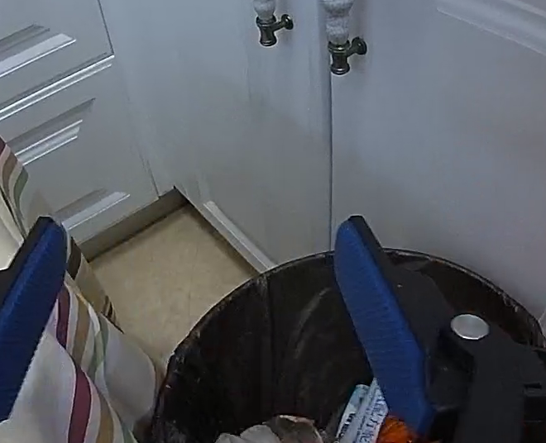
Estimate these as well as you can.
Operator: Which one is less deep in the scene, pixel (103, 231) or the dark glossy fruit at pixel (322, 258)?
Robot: no dark glossy fruit visible
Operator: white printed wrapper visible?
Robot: yes
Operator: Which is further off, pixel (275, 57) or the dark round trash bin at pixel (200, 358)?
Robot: pixel (275, 57)
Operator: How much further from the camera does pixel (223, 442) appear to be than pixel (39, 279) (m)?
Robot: 0.277
